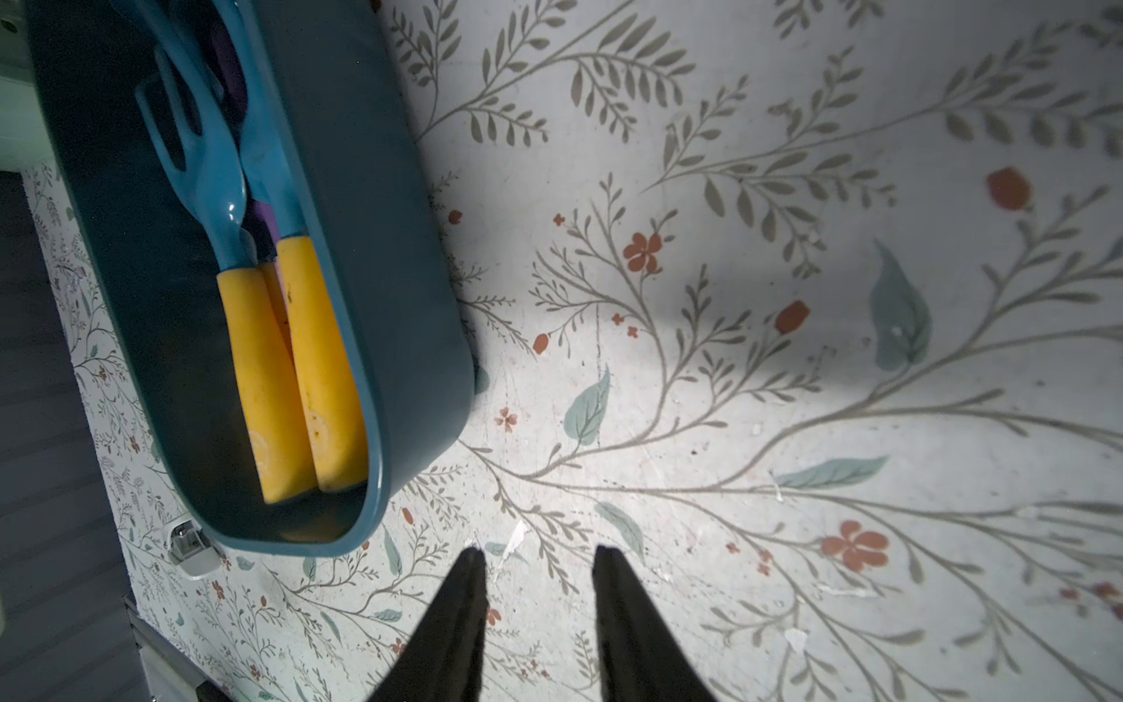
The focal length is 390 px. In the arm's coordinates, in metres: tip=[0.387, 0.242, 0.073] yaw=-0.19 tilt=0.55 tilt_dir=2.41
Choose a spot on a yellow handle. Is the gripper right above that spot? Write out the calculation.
Yellow handle: at (263, 369)
Going straight down, the gripper lands at: (624, 455)
Offset right in the picture ≈ -0.167 m
Offset up in the picture ≈ 0.020 m
Picture right, in the arm's axes = (cos(yaw), sin(yaw)) = (cos(-0.19), sin(-0.19)) = (0.982, -0.189)
Picture up, in the arm's axes = (-sin(yaw), cos(yaw)) = (0.189, 0.982)
Move = offset right * picture right + offset up * picture up = -0.167 * (0.982, -0.189) + 0.020 * (0.189, 0.982) = (-0.160, 0.051) m
New position = tip + move = (0.387, 0.242) + (-0.160, 0.051) = (0.227, 0.293) m
Length of the move = sqrt((-0.160)^2 + 0.051^2) = 0.168 m
Lined up (within 0.02 m)? 0.168 >= 0.02, so no
